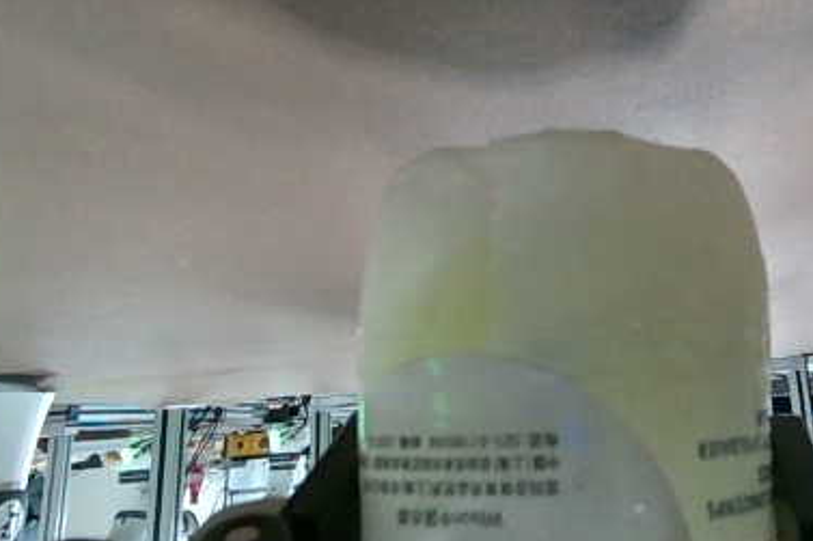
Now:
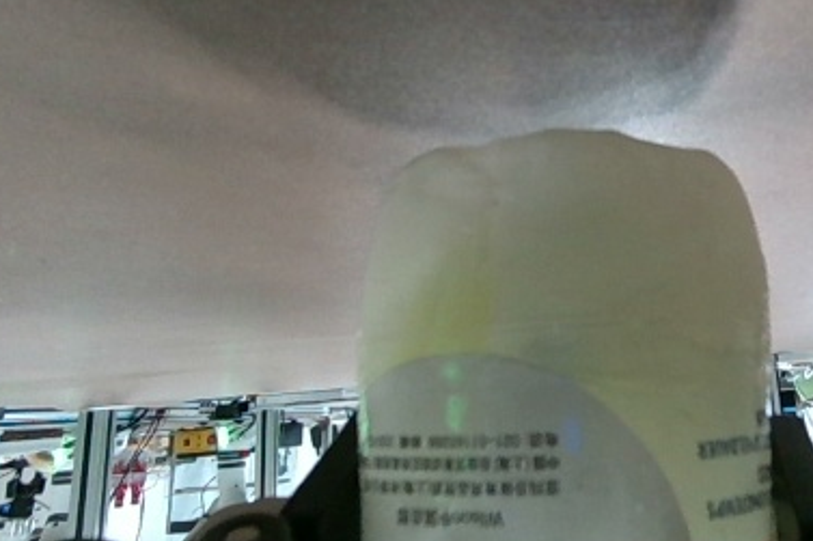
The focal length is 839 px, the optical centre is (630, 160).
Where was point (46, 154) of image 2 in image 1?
[238, 195]
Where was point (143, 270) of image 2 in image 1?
[265, 275]
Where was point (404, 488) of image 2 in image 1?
moved
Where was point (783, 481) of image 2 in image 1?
on the gripper
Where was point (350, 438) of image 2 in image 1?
on the gripper
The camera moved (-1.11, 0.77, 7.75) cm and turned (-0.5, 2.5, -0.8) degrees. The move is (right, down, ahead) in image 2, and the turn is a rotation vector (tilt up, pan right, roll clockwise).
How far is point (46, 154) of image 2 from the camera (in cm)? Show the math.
Same point in image 1: (238, 195)
Lens distortion: small
With the camera's turn undone = (238, 195) rotated by (0.5, -2.5, 0.8) degrees = (192, 182)
Parallax in x = 192 - 46 = 146 px
Pixels from centre = 192 - 630 = -438 px
Depth = (focal length × move right - pixels from centre × move ahead) / parallax = (839 × (-1.11) - (-438) × 7.75) / 146 = (-931.29 - (-3394.5)) / 146 = 2463.21 / 146 = 16.9 cm
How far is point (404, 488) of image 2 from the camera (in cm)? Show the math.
Same point in image 1: it moved, so can't triangulate
Depth by eye ≈ 11.9 cm
